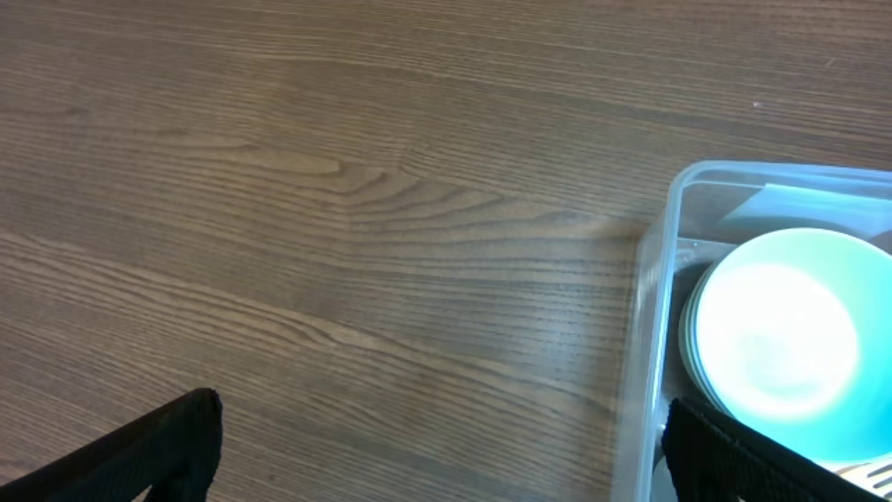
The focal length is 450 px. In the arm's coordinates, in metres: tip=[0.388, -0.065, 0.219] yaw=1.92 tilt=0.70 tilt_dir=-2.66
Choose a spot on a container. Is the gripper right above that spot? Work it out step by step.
Container: pixel (739, 201)
Where the gripper would land: (481, 377)
Error right in the image ~ 0.145 m
Error up in the image ~ 0.098 m
Image right, in the arm's axes = (cos(yaw), sin(yaw)) = (cos(1.92), sin(1.92)) = (-0.342, 0.940)
Image up, in the arm's axes = (-sin(yaw), cos(yaw)) = (-0.940, -0.342)
Move = error right * image right + error up * image up = 0.145 * (-0.342, 0.940) + 0.098 * (-0.940, -0.342) = (-0.142, 0.103) m
New position = tip + move = (0.388, -0.065) + (-0.142, 0.103) = (0.246, 0.038) m
Distance to move = sqrt((-0.142)**2 + 0.103**2) = 0.175 m
Lined up (within 0.02 m)? 0.175 >= 0.02, so no
